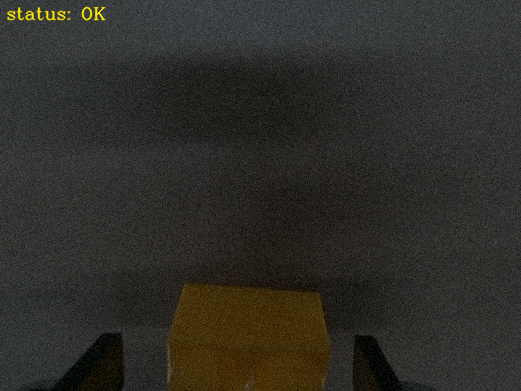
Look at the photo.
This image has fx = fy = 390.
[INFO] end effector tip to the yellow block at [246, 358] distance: 1.9 cm.
